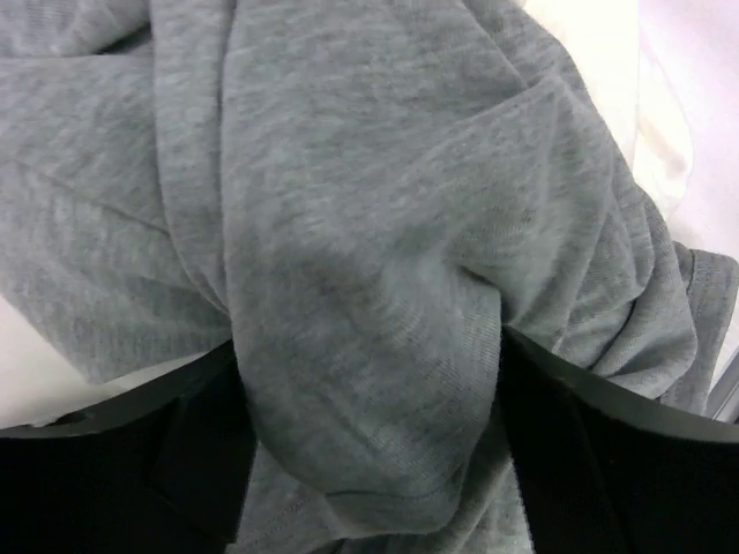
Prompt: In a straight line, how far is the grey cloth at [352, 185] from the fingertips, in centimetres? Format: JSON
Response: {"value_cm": 6.9}

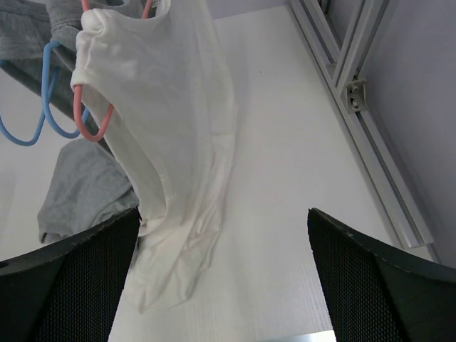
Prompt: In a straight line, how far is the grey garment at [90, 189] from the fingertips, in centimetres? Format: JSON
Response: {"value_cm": 42.5}

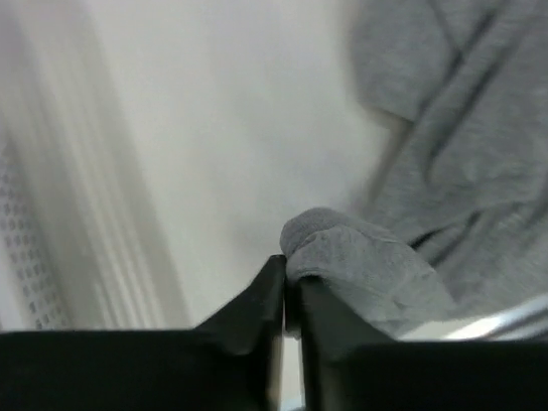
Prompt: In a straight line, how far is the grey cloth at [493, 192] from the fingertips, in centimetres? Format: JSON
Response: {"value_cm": 17.5}

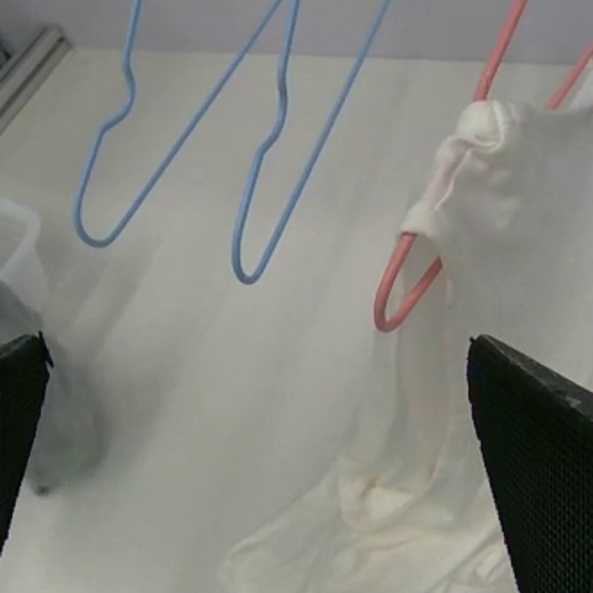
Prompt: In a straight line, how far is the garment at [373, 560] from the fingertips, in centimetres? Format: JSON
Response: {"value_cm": 35.4}

